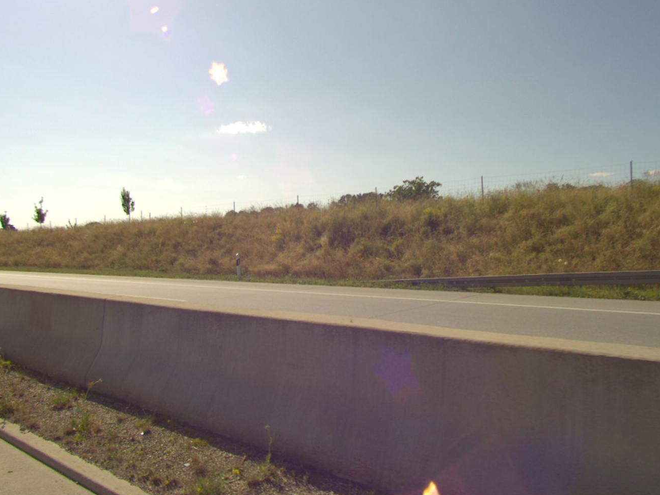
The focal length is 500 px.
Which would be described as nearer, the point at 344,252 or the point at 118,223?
the point at 344,252

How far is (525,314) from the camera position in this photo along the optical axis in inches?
385

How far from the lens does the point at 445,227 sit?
72.3ft

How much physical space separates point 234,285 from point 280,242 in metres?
8.06

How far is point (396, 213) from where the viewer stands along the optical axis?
2424 centimetres

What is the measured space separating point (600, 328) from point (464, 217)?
13.8m

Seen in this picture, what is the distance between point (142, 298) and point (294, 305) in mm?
4513

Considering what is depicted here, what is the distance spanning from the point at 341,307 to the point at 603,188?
553 inches

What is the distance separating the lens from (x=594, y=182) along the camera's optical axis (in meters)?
22.9

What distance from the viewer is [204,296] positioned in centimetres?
1373

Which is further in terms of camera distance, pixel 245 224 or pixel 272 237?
pixel 245 224

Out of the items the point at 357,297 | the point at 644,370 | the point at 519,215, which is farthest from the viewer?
the point at 519,215

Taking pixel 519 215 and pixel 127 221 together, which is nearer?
pixel 519 215

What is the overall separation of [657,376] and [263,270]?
73.6 feet

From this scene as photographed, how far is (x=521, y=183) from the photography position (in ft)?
75.9

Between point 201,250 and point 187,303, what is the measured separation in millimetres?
18602

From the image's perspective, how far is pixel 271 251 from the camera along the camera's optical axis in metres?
26.1

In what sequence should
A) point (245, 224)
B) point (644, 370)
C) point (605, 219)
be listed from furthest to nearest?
point (245, 224) → point (605, 219) → point (644, 370)

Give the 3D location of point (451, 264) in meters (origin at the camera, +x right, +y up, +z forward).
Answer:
(4.54, -0.65, 19.61)

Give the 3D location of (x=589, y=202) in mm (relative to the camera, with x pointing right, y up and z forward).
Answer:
(9613, 1640, 19903)

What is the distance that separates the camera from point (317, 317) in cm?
930

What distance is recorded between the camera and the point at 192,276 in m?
22.8

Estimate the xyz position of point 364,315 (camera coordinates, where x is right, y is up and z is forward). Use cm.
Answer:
(63, -124, 958)
